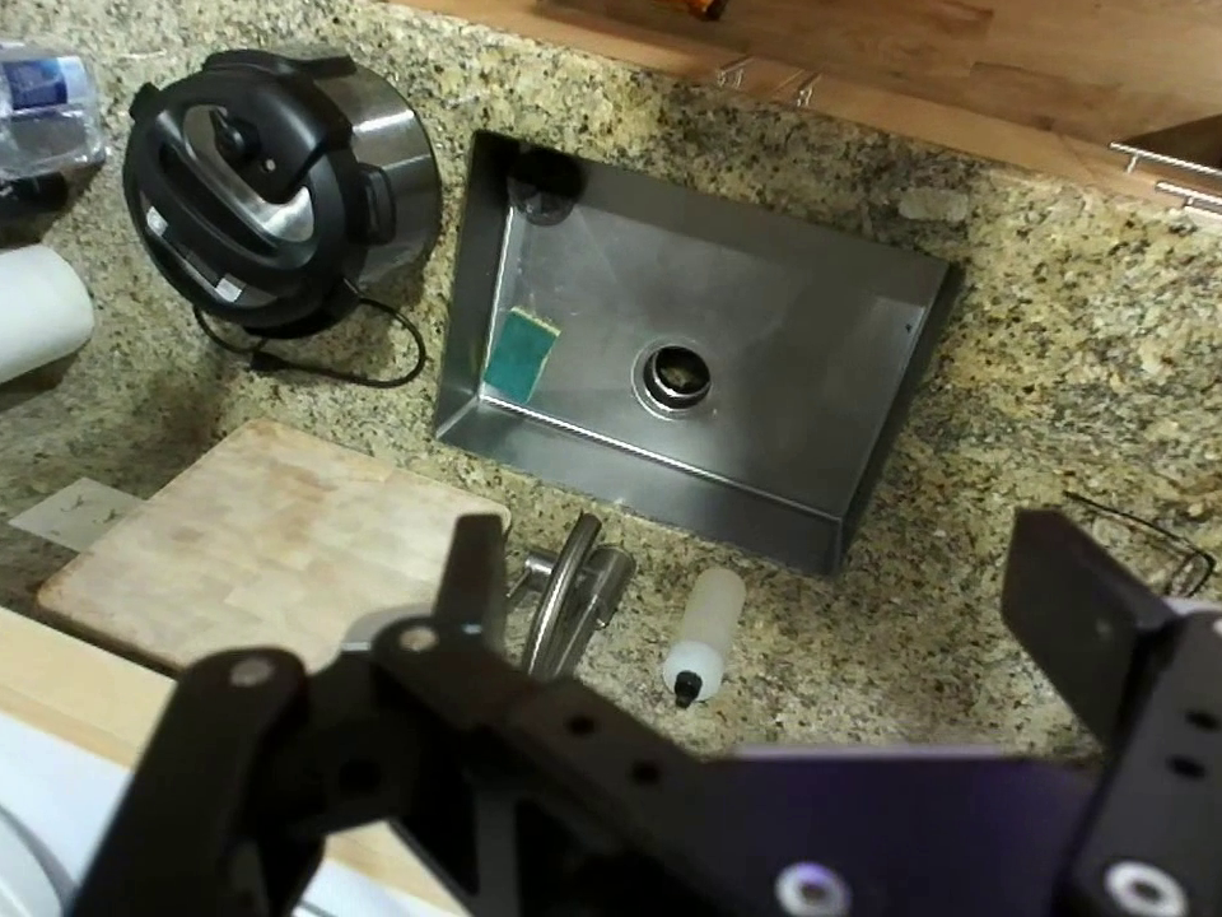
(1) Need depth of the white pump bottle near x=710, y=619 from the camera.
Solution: Roughly 103.1 cm.
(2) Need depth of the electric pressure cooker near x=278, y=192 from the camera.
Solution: Roughly 79.0 cm.
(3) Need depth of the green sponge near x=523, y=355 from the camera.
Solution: Roughly 122.0 cm.
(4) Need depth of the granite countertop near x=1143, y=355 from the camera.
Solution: Roughly 86.4 cm.
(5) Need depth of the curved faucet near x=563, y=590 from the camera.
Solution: Roughly 79.3 cm.
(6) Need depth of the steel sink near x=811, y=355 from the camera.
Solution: Roughly 110.9 cm.
